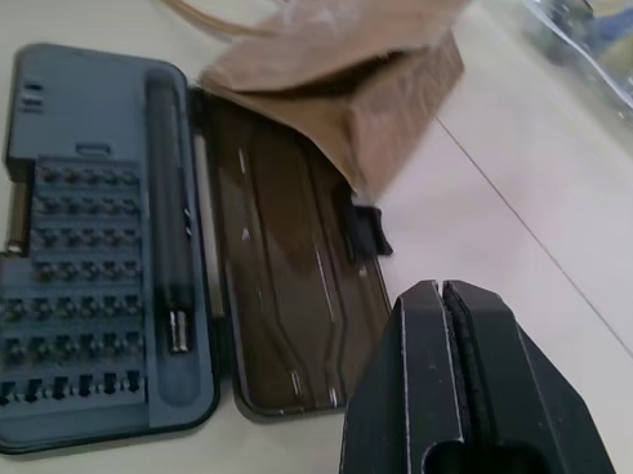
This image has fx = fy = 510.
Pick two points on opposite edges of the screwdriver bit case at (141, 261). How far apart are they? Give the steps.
Physical size ≈ 17.1 cm
Edges: (7, 246), (383, 289)
Apparent size = √((383 − 7)² + (289 − 246)²) = 378 px
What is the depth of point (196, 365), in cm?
20.6
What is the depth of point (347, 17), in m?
0.328
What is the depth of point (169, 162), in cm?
24.7
